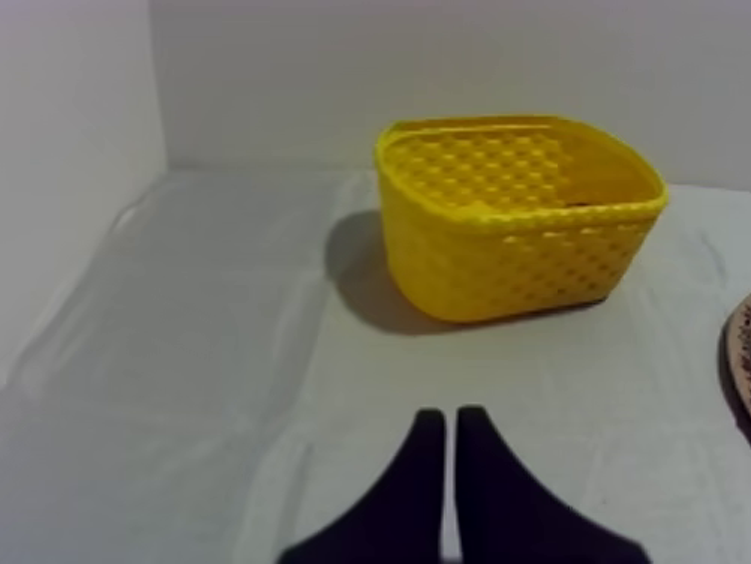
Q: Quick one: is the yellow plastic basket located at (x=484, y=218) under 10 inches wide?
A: yep
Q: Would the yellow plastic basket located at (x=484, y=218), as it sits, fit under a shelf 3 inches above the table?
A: nope
